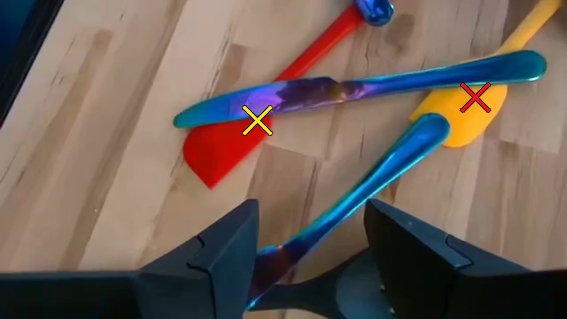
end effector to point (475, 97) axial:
3.3 inches.
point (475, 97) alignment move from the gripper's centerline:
4.1 inches to the right, 1.2 inches up.
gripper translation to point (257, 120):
1.2 inches to the left, 0.6 inches up, 3.3 inches forward.
